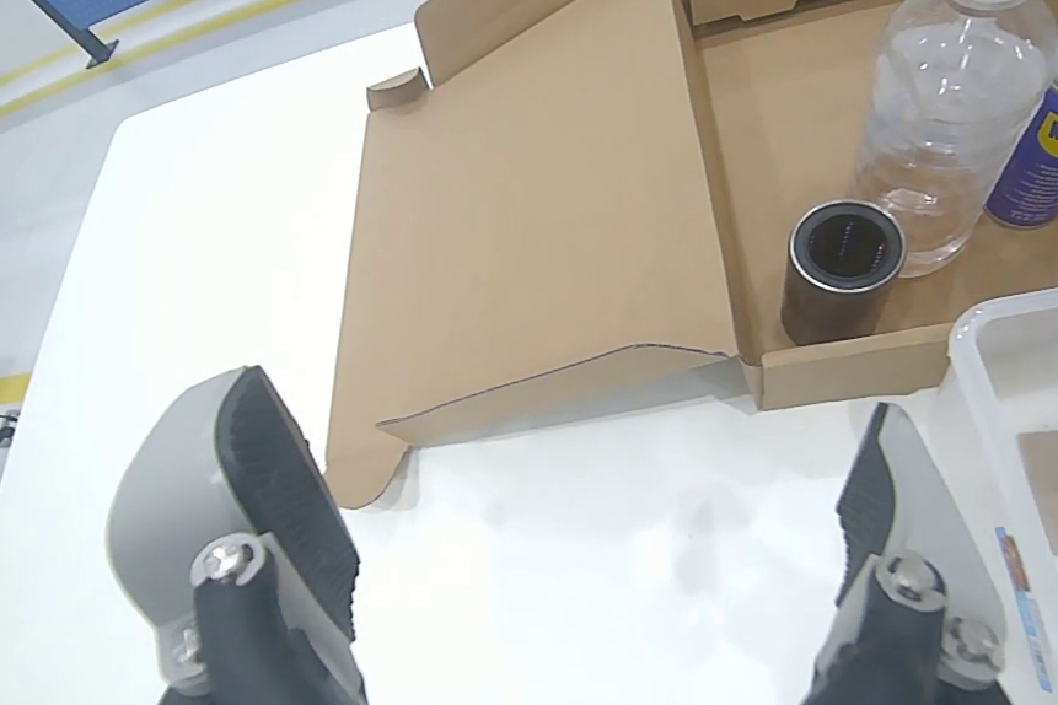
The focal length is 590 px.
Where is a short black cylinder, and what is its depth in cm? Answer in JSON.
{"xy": [847, 248], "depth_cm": 28.7}
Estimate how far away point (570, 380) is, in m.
0.269
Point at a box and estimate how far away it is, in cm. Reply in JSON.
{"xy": [601, 167], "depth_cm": 34.8}
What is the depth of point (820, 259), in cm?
29.0
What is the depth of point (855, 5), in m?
0.405
